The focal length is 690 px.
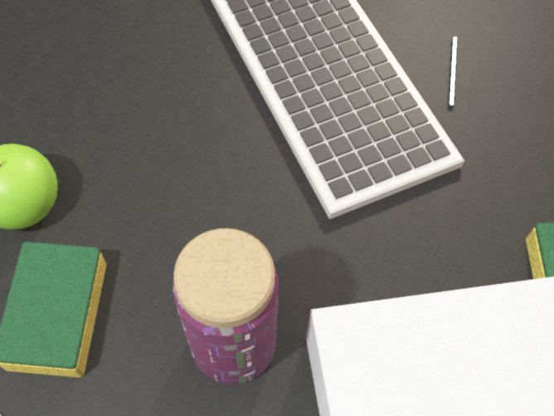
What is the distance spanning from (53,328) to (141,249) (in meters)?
0.101

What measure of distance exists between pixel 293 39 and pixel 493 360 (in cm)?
35.3

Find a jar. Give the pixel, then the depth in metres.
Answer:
(227, 304), 0.408 metres

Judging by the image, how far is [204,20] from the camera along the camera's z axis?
702 millimetres

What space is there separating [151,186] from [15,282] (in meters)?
0.143

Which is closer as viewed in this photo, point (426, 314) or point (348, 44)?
point (426, 314)

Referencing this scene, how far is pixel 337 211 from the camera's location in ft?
1.936

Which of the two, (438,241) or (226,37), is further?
(226,37)

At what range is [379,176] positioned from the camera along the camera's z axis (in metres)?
0.600

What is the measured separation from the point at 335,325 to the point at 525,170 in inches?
10.02

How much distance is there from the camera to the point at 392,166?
60.5 cm

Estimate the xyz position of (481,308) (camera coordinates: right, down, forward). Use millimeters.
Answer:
(143, 70, 494)

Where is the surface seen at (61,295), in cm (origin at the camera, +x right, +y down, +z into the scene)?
(-16.6, 6.7, 52.9)

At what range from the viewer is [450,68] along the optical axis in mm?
673

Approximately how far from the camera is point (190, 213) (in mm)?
599

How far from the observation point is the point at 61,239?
1.919 ft

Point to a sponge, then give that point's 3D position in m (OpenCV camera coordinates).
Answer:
(50, 309), at (-0.173, 0.078, 0.523)

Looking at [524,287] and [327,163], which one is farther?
[327,163]

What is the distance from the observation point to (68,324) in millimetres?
518
